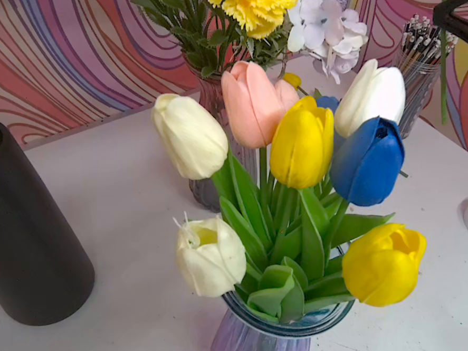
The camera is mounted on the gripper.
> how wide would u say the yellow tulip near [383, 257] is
1.4 inches
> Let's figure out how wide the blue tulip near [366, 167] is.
1.2 inches
